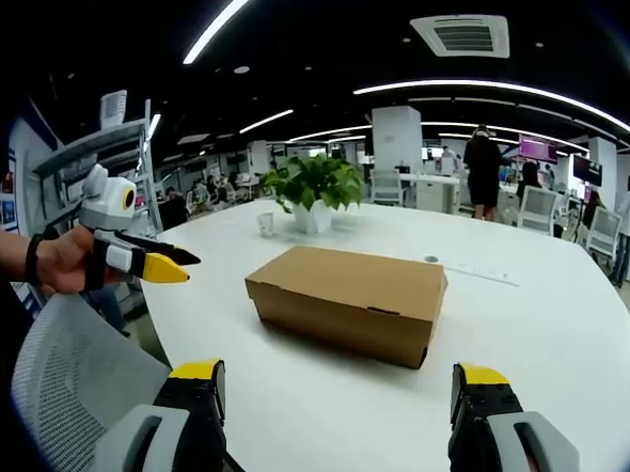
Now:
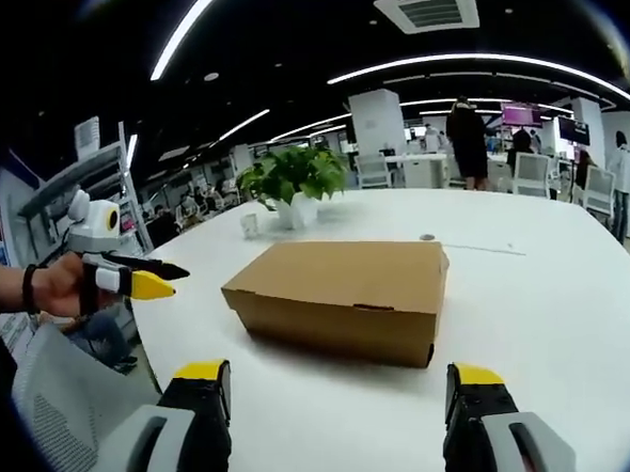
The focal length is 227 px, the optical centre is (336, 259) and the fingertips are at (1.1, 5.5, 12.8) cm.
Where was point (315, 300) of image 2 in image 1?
[332, 299]
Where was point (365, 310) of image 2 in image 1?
[375, 312]
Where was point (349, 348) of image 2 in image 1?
[355, 345]
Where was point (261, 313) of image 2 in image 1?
[277, 305]
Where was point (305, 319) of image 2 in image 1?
[321, 315]
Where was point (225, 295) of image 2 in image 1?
[247, 285]
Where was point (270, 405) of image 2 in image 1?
[280, 388]
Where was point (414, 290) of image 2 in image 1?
[415, 301]
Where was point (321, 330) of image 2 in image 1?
[333, 326]
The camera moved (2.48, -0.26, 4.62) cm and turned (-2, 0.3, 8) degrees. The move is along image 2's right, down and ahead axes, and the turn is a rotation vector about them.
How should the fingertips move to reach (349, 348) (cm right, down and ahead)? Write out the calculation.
In image 1: (355, 345)
Lens distortion: small
Corrected for the turn = (355, 345) rotated by (2, -0.3, -8) degrees = (365, 333)
Shift in x = 365 - 349 = 16 px
Pixels from centre = 365 - 336 = 29 px
Depth = (focal length * move right - pixels from centre * move ahead) / shift = (227 * 2.48 - 29 * 4.62) / 16 = (562.96 - 133.98) / 16 = 428.98 / 16 = 26.8 cm
Right of the camera: about 1.7 cm
Down from the camera: about 11.2 cm
Offset = (right, down, depth) - fingertips = (1.7, 11.2, 26.8) - (1.1, 5.5, 12.8) = (0.6, 5.7, 14.0) cm
Between the fingers? no
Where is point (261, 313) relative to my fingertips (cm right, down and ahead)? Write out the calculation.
In image 1: (277, 305)
Lens distortion: too large to triangulate
Depth by eye: about 29.7 cm
Right of the camera: about -10.5 cm
Down from the camera: about 7.5 cm
Offset = (right, down, depth) - fingertips = (-10.5, 7.5, 29.7) - (1.1, 5.5, 12.8) = (-11.6, 2.0, 16.9) cm
Between the fingers? no
